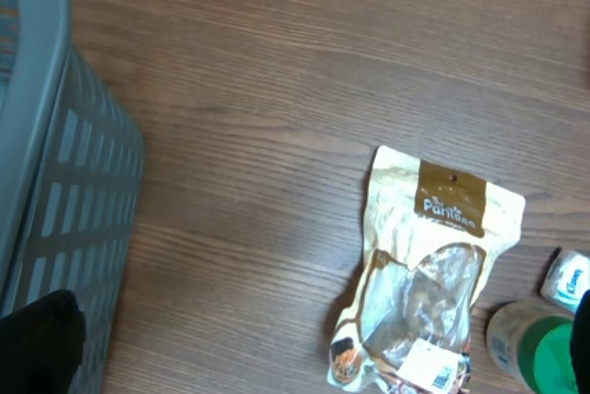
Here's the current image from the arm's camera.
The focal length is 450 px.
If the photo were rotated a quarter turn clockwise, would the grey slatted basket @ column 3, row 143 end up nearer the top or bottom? Top.
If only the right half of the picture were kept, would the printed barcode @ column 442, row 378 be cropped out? No.
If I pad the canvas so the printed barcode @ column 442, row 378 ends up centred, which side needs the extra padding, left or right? Right.
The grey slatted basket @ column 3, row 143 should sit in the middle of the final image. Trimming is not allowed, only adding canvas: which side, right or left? Left.
